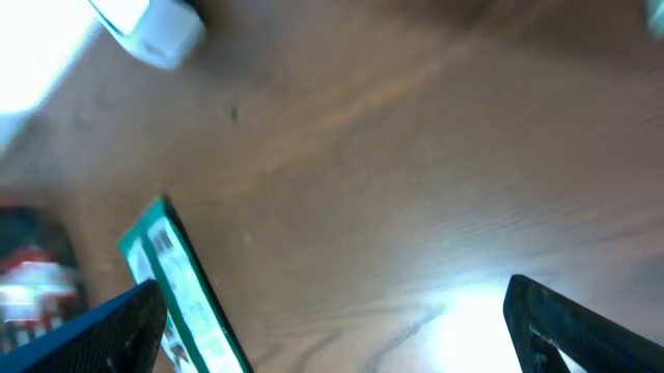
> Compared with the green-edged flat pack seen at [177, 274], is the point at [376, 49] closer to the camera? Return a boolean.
True
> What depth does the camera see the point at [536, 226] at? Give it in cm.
The camera is 25 cm from the point at [536, 226].
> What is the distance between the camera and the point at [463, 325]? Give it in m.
Estimated at 0.28 m.
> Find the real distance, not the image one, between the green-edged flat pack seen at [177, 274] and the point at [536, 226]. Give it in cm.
Best guess: 41 cm.
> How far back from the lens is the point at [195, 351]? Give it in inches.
17 in from the camera.
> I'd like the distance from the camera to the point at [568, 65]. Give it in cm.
Roughly 23 cm from the viewpoint.
